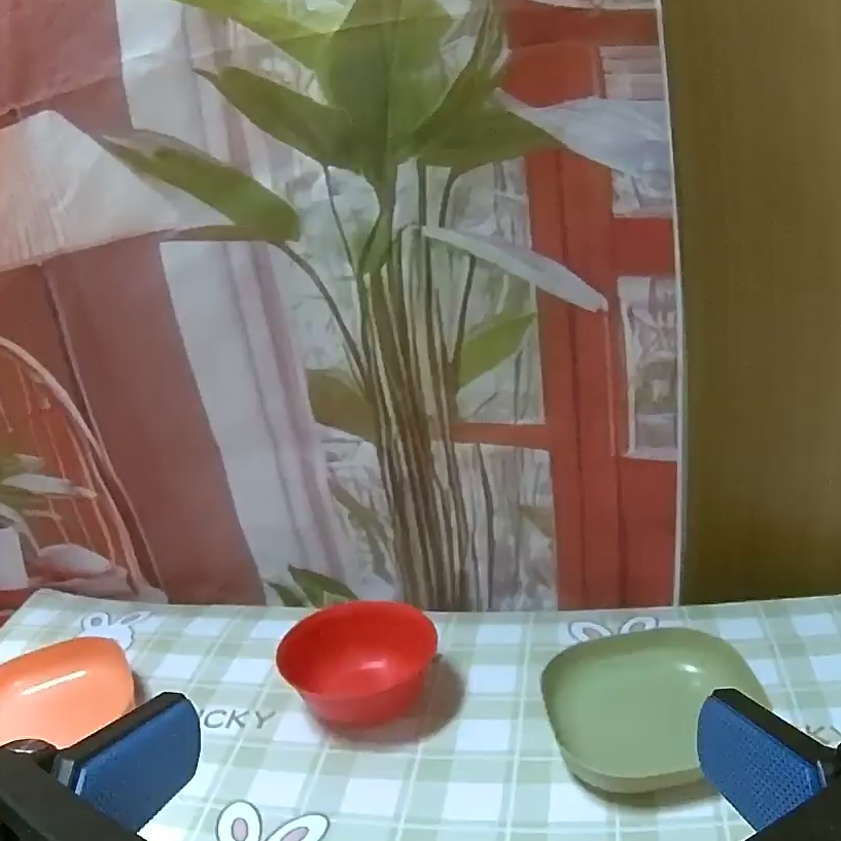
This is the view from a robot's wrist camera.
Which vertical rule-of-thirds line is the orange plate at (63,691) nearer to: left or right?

Left

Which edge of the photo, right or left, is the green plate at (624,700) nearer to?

Right

